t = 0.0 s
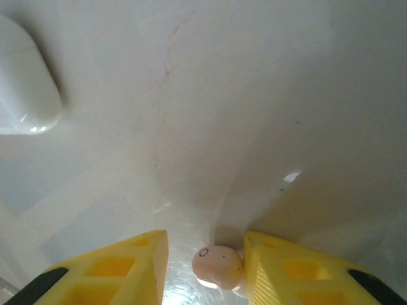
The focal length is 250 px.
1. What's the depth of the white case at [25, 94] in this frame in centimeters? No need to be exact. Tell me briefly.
Close to 9 cm.
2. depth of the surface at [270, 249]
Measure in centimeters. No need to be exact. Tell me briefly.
7 cm or so.
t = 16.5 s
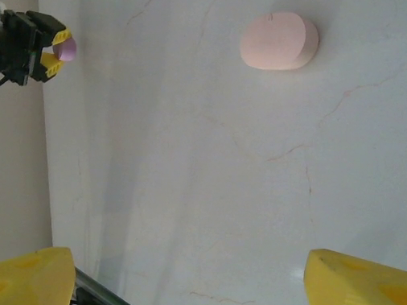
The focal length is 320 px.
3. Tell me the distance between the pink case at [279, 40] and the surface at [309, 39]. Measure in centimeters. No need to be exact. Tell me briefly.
That's roughly 2 cm.
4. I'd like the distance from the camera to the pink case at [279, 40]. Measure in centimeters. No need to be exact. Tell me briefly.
The depth is 23 cm.
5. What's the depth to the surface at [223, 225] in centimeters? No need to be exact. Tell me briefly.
That's 32 cm.
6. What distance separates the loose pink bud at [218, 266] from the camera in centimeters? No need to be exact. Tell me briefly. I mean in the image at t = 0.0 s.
Looks like 9 cm.
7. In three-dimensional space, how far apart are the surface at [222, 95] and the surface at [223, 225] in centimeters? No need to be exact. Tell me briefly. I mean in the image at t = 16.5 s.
Estimated: 13 cm.
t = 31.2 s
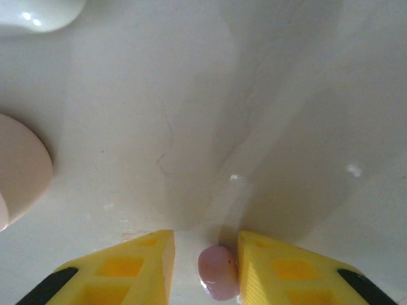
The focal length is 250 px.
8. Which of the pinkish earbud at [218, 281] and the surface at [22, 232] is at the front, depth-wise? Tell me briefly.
Looks like the pinkish earbud at [218, 281].
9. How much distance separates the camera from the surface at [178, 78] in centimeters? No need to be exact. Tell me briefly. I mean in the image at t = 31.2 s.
7 cm from the camera.
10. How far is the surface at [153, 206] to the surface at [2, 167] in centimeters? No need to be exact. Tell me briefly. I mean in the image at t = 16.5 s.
They're about 50 cm apart.
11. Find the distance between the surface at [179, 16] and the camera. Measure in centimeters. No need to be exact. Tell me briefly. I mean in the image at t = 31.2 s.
6 cm from the camera.
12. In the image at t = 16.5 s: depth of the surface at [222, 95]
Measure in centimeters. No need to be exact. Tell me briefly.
It's about 31 cm away.
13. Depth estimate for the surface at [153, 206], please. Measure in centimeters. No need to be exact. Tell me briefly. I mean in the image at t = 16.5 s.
Looks like 41 cm.
